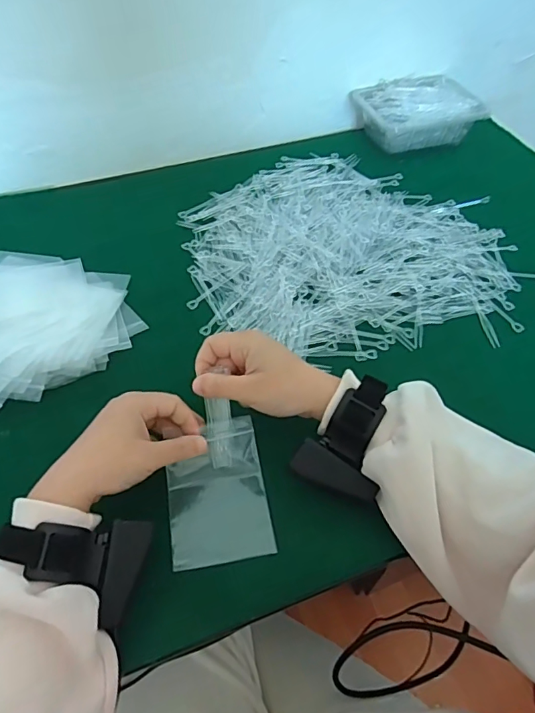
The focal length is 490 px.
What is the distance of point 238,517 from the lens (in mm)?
405

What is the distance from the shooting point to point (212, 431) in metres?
0.43

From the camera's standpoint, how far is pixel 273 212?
0.63 metres

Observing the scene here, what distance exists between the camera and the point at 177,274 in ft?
1.88

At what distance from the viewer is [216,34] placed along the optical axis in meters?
0.64

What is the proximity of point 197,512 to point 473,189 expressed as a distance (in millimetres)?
563

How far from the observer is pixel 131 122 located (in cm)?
68.8

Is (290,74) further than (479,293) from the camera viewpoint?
Yes

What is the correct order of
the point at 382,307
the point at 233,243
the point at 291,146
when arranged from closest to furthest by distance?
the point at 382,307 < the point at 233,243 < the point at 291,146

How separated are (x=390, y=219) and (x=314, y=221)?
9.8 centimetres

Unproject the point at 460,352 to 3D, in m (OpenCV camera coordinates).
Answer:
(0.219, -0.004, 0.549)

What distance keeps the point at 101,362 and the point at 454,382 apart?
39.1cm

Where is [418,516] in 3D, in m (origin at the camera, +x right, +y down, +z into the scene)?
(0.111, 0.118, 0.357)

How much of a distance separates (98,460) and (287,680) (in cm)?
31.8

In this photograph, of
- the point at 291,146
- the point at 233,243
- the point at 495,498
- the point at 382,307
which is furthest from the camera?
the point at 291,146

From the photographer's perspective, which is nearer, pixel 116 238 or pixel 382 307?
pixel 382 307

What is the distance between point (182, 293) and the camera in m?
0.56

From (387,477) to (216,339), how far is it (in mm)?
177

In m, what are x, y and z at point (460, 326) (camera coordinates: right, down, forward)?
(0.215, -0.034, 0.542)

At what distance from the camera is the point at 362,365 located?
500 millimetres

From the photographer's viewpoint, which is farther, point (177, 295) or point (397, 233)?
point (397, 233)

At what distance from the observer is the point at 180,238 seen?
61.5cm

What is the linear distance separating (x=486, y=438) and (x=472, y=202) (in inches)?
14.37
